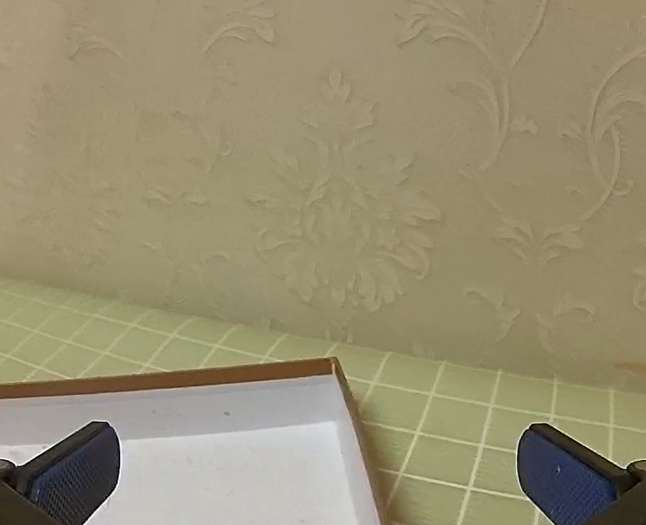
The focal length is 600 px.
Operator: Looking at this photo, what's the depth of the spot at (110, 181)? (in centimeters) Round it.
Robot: 48 centimeters
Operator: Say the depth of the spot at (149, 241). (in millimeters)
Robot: 485 millimeters
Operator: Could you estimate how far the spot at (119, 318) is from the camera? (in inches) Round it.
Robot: 18 inches
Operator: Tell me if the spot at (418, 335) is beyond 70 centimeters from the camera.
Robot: nope
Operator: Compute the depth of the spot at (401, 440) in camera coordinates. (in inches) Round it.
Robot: 13 inches
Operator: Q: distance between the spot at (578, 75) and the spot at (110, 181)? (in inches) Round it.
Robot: 14 inches
